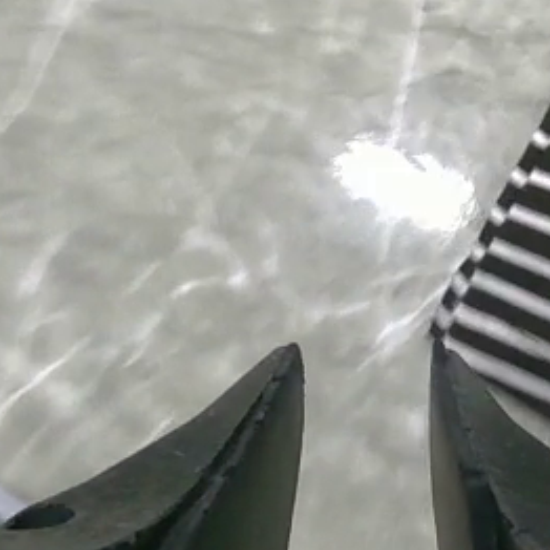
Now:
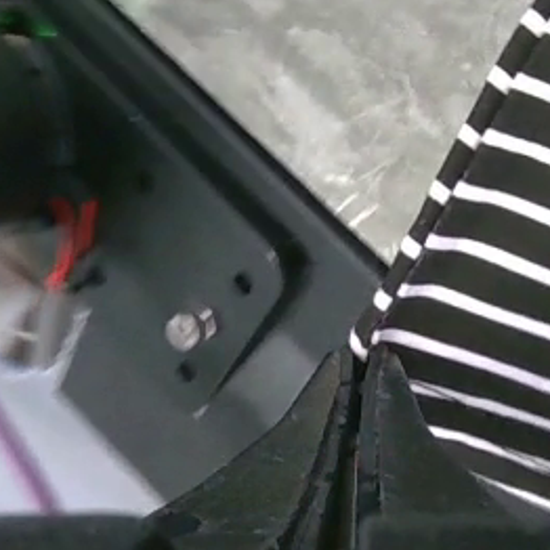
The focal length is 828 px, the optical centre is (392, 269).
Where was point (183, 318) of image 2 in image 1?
out of view
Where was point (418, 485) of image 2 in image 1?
on the gripper
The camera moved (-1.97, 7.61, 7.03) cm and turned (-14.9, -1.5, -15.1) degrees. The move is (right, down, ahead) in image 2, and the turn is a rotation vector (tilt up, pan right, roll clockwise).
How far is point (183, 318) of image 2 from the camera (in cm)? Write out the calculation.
In image 1: out of view, so can't triangulate
Depth by eye ≈ 23.3 cm
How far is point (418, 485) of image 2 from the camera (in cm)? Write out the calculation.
In image 1: it moves with the camera, so can't triangulate
Depth by eye ≈ 8.5 cm
